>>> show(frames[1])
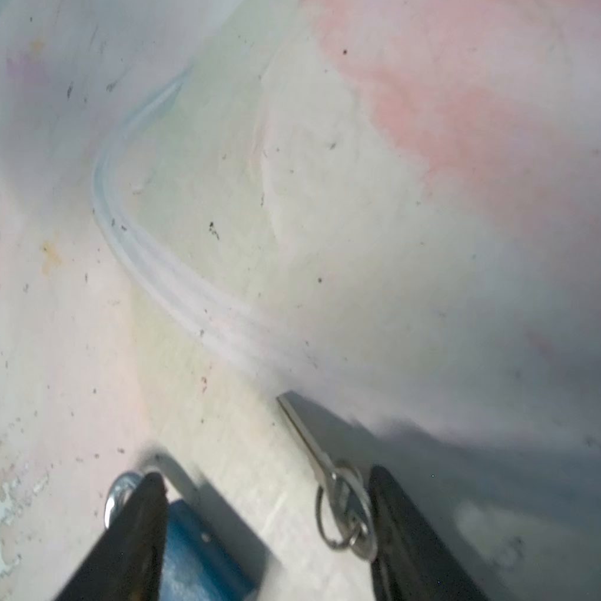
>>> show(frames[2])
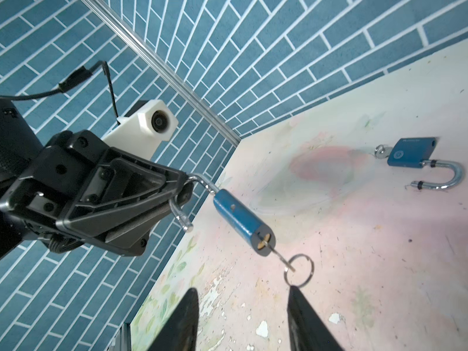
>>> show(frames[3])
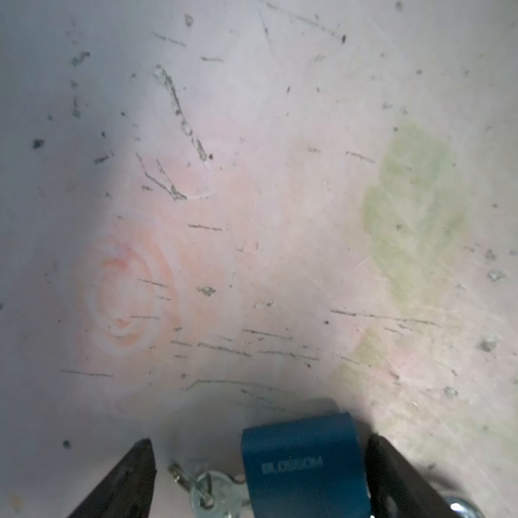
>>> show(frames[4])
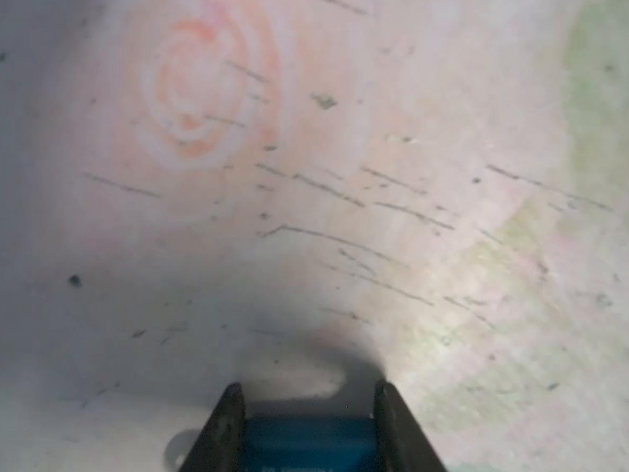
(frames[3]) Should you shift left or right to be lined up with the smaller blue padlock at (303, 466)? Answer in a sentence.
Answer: To center on the smaller blue padlock at (303, 466), the arm must translate right.
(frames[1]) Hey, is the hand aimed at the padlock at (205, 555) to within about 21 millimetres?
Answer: no
